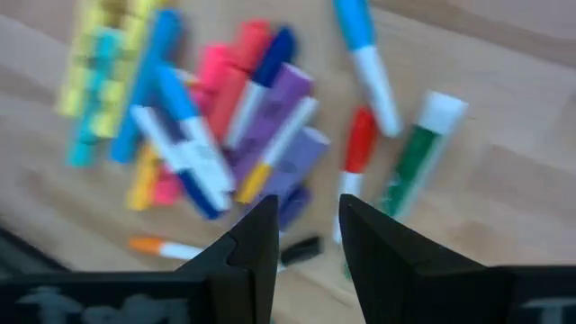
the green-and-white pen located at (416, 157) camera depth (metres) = 0.154
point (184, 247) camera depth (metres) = 0.240
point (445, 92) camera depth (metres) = 0.153
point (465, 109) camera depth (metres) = 0.153
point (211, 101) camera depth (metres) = 0.184
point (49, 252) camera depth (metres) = 0.320
